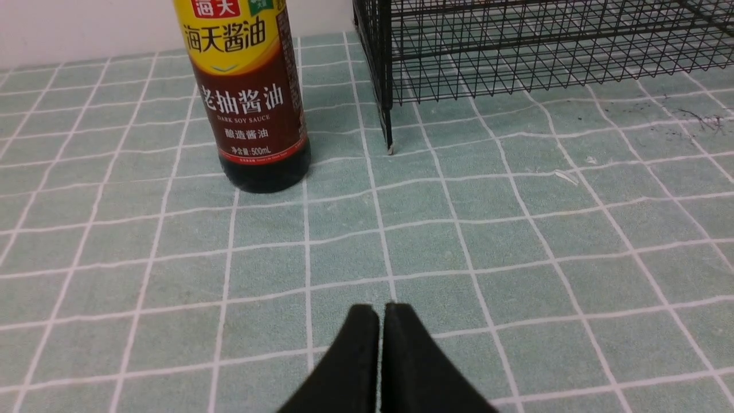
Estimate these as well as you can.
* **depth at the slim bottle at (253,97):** 30 centimeters
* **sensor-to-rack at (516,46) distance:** 50 centimeters
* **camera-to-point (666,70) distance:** 46 centimeters
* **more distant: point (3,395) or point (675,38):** point (675,38)
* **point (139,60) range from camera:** 51 centimeters
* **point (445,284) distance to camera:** 28 centimeters
